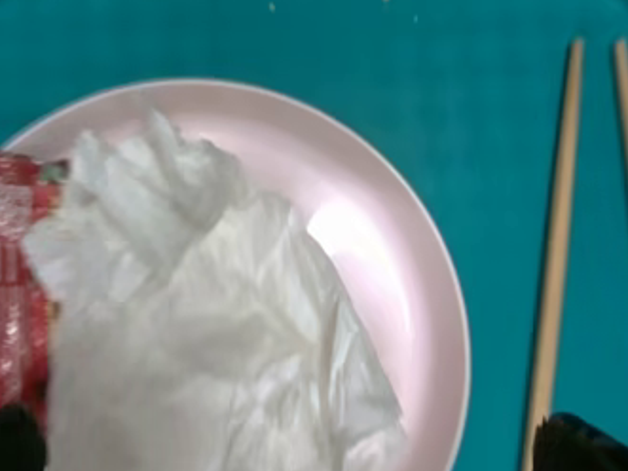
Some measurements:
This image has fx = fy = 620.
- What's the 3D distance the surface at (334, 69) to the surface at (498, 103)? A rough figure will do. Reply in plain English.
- Taking depth into account, the surface at (334, 69) and the surface at (498, 103) are 7 centimeters apart.
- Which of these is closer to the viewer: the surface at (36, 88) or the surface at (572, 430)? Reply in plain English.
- Weighing the surface at (36, 88) against the surface at (572, 430) for camera distance, the nearer is the surface at (572, 430).
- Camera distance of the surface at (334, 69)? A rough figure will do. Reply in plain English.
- The z-distance from the camera to the surface at (334, 69) is 25 centimeters.
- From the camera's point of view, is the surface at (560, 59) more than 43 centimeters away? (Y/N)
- N
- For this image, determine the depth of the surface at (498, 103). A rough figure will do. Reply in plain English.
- The estimated depth of the surface at (498, 103) from the camera is 25 centimeters.
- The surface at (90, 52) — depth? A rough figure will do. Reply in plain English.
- From where the picture was taken, the surface at (90, 52) is about 24 centimeters away.
